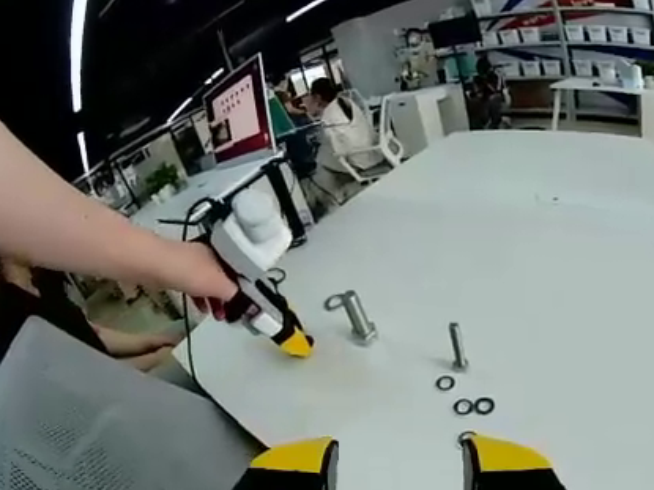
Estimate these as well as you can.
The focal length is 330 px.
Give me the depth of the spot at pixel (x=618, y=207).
roughly 0.417 metres
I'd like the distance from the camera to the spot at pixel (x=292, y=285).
roughly 0.576 metres
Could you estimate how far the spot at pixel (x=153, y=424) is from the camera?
roughly 0.282 metres
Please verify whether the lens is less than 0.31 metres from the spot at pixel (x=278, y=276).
no
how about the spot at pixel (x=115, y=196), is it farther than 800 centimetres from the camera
no
